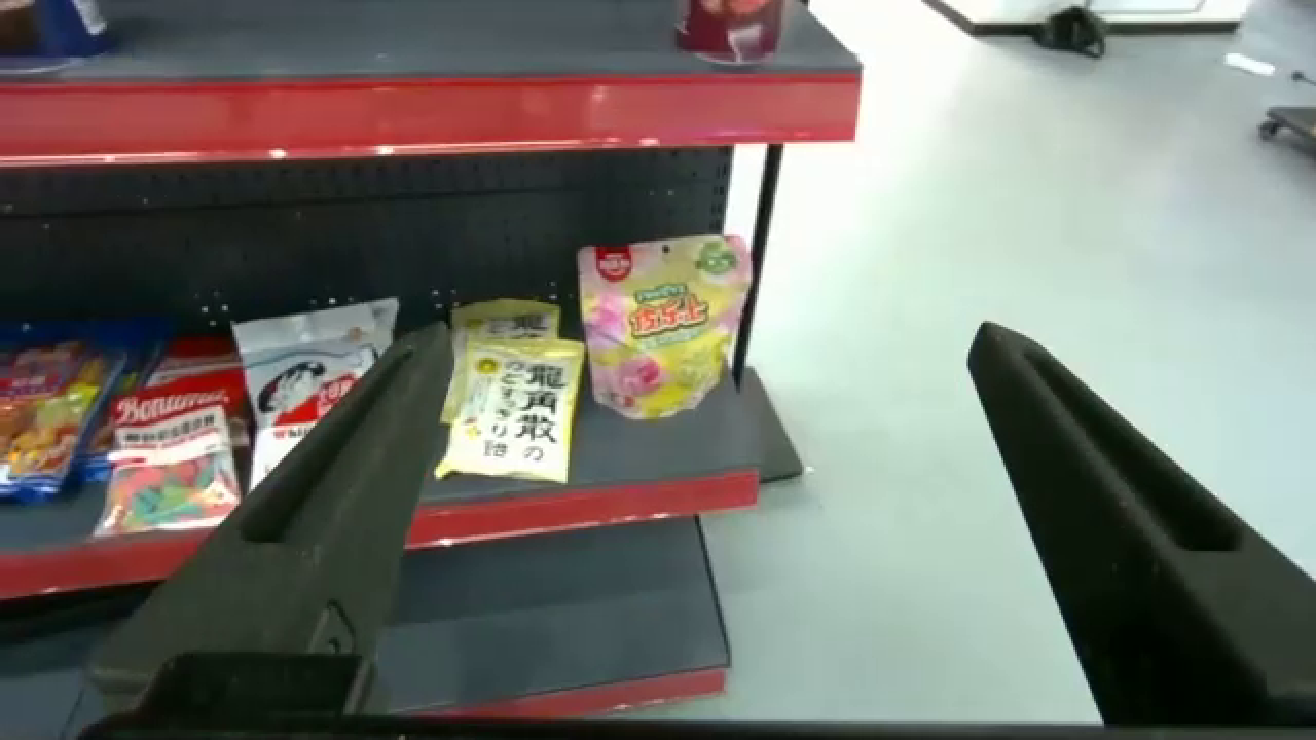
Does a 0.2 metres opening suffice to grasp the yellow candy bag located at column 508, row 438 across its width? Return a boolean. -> true
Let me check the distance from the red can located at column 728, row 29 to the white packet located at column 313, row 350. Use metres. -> 0.571
